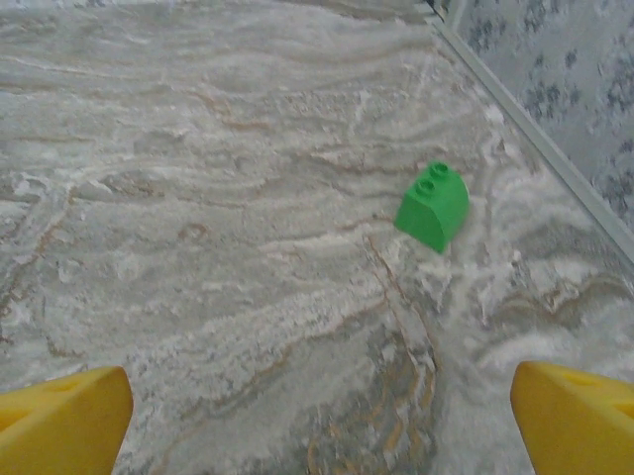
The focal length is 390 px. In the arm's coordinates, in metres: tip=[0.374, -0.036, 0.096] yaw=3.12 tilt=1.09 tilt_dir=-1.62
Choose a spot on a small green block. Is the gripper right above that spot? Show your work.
Small green block: pixel (435, 207)
Spot straight below the gripper: (312, 441)
Gap right in the picture ≈ 0.062 m
Gap up in the picture ≈ 0.101 m
Picture right, in the arm's axes = (cos(yaw), sin(yaw)) = (cos(3.12), sin(3.12)) = (-1.000, 0.022)
Picture up, in the arm's axes = (-sin(yaw), cos(yaw)) = (-0.022, -1.000)
Move = gap right × picture right + gap up × picture up = 0.062 × (-1.000, 0.022) + 0.101 × (-0.022, -1.000) = (-0.064, -0.100) m
New position = tip + move = (0.374, -0.036) + (-0.064, -0.100) = (0.310, -0.136) m
Distance to move = √((-0.064)² + (-0.100)²) = 0.119 m
Lined up (within 0.02 m)? 0.119 ≥ 0.02, so no
